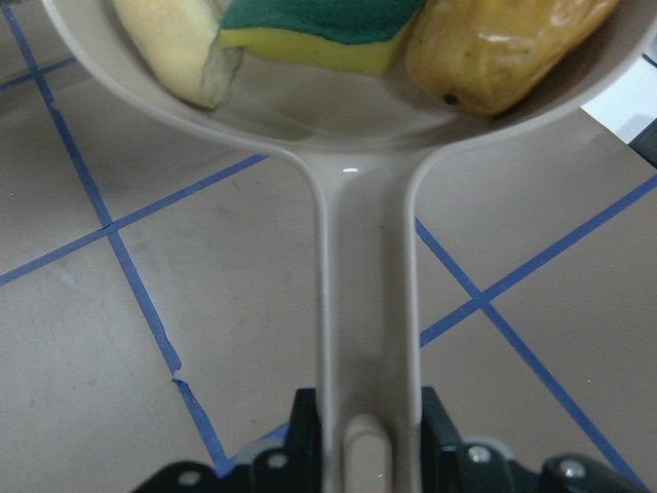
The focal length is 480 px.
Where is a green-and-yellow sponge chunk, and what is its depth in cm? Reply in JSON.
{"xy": [339, 35], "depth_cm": 20.3}
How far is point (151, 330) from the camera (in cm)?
38.8
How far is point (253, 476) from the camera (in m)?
0.107
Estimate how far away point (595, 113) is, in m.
0.510
